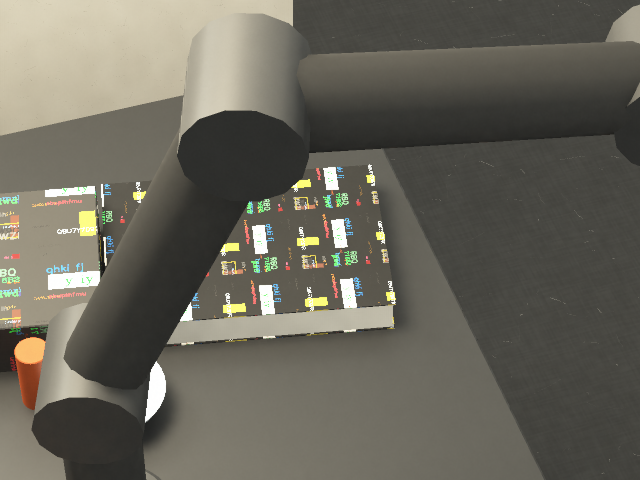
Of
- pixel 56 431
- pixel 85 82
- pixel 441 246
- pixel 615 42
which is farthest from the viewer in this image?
pixel 441 246

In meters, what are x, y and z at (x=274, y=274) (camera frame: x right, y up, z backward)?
(-0.035, -0.027, -1.575)

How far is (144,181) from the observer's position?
5.385ft

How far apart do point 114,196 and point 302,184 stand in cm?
15.1

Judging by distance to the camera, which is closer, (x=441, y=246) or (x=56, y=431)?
(x=56, y=431)

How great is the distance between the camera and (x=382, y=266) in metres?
1.581

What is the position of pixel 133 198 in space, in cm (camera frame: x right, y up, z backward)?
(-14.9, 3.3, -162.9)

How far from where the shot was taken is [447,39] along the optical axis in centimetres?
290.9

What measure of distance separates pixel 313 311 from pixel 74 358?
0.322m

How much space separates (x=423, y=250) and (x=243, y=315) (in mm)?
172

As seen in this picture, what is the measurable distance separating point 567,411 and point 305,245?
943 millimetres

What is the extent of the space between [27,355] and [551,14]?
5.298 feet

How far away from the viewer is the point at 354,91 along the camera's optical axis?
111.5cm

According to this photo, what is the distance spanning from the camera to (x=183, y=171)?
110.5cm

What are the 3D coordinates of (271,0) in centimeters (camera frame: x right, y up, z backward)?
(-4.6, 22.9, -194.0)

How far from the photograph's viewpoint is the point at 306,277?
5.161 ft

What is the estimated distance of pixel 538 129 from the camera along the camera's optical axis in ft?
3.839

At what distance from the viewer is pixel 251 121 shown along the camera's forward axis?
42.33 inches

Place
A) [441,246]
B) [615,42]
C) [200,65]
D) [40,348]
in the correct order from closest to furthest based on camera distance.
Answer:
1. [200,65]
2. [615,42]
3. [40,348]
4. [441,246]

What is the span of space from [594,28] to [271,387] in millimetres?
1513

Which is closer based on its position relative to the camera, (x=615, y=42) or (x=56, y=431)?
(x=615, y=42)

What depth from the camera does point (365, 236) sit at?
1.602 metres

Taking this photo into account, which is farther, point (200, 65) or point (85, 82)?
point (85, 82)
